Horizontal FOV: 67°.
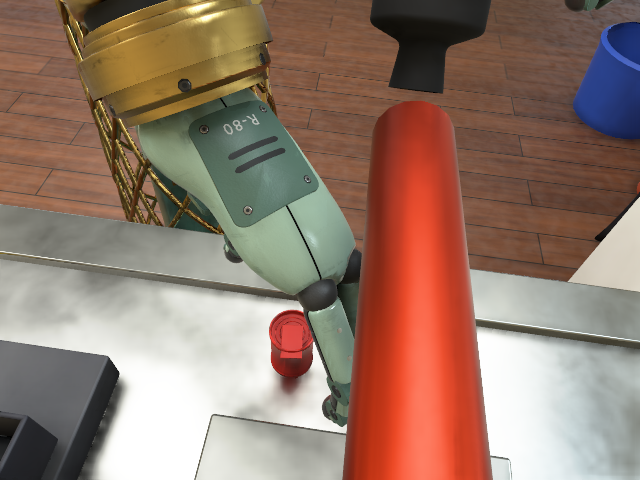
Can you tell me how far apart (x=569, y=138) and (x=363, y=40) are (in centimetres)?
104.7

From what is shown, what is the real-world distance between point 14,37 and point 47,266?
2.33 metres

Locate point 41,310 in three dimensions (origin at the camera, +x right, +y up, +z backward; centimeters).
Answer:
(-21.6, -5.5, -37.3)

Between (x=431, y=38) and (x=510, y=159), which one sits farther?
(x=510, y=159)

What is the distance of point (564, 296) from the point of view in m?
0.40

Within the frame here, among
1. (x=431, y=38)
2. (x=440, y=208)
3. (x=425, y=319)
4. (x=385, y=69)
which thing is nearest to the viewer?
(x=425, y=319)

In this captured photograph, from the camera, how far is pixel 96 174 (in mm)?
1696

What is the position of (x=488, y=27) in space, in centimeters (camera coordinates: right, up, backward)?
(86.8, 109.4, -248.1)

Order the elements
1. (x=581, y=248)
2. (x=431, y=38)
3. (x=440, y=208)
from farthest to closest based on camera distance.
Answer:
(x=581, y=248) > (x=431, y=38) > (x=440, y=208)

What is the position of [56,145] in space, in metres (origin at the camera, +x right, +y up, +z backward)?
(-0.970, 0.348, -1.774)

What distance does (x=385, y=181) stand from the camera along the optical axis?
0.17 metres

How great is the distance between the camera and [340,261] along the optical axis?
17.5cm

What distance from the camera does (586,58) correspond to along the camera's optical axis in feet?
7.71

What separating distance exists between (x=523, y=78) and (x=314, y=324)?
93.32 inches

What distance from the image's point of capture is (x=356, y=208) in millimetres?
1665

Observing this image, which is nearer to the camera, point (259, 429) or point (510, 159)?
point (259, 429)

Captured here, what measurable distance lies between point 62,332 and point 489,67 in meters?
2.31

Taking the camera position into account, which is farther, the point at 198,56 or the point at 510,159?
the point at 510,159

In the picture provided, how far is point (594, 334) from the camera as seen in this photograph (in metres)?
0.38

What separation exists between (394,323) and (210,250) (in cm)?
29.7

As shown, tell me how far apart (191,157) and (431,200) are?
0.269ft

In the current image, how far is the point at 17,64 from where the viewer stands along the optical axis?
81.32 inches

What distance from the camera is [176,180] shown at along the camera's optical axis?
17.0 cm
